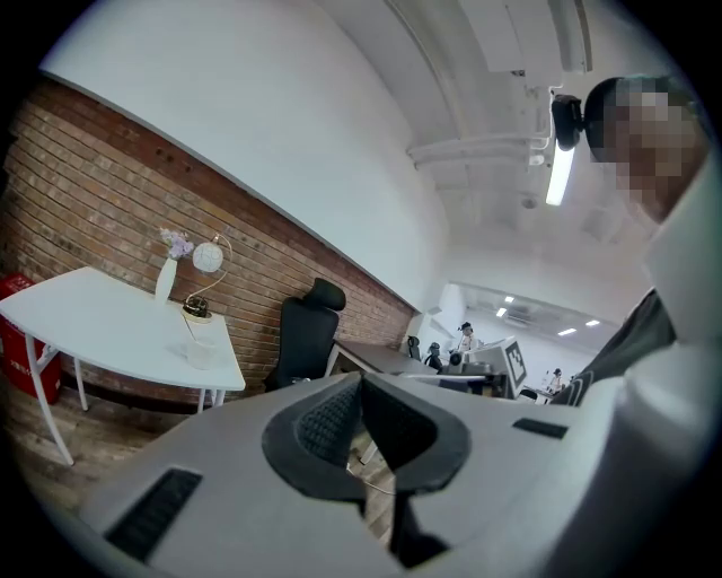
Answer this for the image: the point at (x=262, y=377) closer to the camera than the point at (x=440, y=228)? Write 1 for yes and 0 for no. 1
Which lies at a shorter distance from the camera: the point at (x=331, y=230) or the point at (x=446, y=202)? point at (x=331, y=230)
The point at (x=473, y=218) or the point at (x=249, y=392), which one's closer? point at (x=249, y=392)
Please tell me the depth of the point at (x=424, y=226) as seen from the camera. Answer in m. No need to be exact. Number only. 2.2
